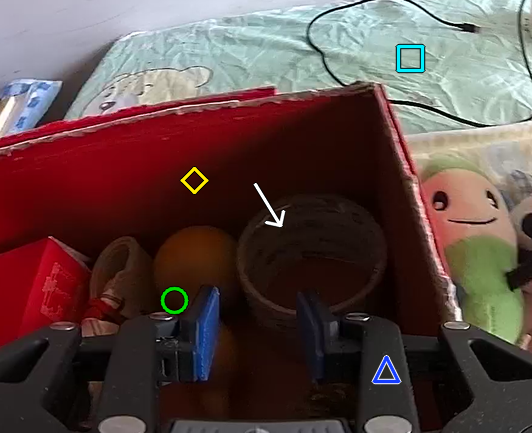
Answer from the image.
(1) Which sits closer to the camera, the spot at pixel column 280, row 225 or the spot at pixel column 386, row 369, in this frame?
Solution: That would be the spot at pixel column 386, row 369.
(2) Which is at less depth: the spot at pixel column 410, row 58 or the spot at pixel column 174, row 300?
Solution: The spot at pixel column 174, row 300, by the look of it.
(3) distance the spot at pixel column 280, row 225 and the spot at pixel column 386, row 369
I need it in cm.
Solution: Just about 19.5 centimetres.
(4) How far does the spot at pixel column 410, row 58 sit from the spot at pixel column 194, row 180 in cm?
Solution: Around 31.8 centimetres, point to point.
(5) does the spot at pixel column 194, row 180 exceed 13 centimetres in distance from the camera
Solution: yep
